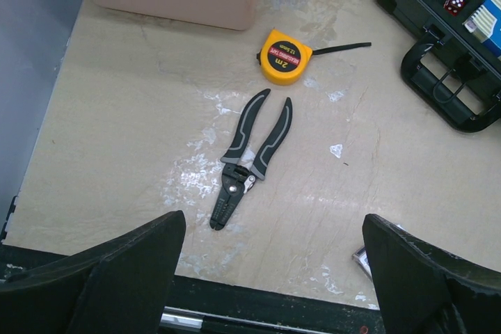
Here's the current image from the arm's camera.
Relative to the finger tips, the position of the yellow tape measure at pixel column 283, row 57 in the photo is higher.
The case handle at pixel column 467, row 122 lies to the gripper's right.
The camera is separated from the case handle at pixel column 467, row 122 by 0.38m.
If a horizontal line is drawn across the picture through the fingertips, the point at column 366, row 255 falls below it.
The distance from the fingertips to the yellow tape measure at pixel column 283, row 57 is 0.26m.
